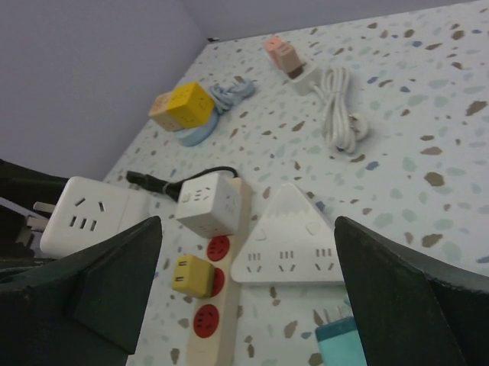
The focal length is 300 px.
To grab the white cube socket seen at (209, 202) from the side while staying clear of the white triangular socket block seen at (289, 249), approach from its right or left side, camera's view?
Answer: left
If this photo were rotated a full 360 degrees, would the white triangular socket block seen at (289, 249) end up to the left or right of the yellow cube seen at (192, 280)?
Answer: right
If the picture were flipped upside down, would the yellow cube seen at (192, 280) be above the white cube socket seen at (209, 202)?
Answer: yes
